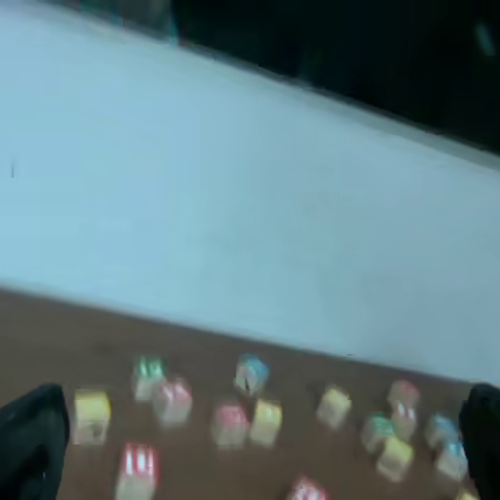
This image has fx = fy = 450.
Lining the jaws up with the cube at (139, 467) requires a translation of 10 centimeters left and 26 centimeters down.
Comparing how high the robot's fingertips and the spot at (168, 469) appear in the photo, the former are higher.
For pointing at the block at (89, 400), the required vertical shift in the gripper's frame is down.
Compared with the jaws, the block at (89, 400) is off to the left.
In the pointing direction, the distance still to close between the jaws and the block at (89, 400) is 26 centimeters.
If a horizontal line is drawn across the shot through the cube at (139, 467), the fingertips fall above it.
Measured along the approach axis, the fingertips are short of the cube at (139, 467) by 19 centimeters.
